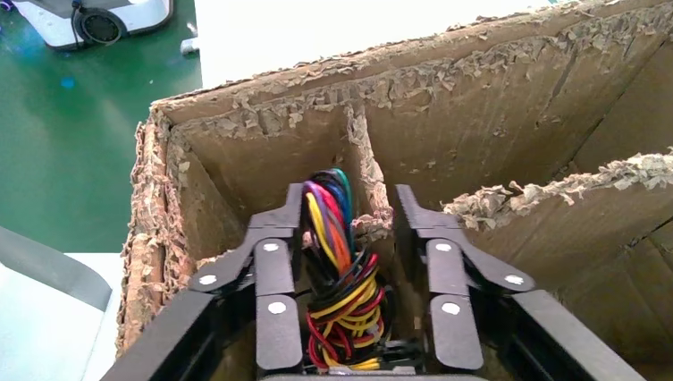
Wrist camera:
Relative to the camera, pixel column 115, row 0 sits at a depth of one thousand seven hundred twenty-seven millimetres.
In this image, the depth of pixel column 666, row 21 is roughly two hundred thirty-six millimetres.
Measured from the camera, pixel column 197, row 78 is one thousand six hundred forty-six millimetres away.
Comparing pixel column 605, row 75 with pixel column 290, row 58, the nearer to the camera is pixel column 605, row 75.
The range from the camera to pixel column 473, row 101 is two hundred forty-nine millimetres.
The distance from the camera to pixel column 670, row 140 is two hundred fifty-five millimetres.
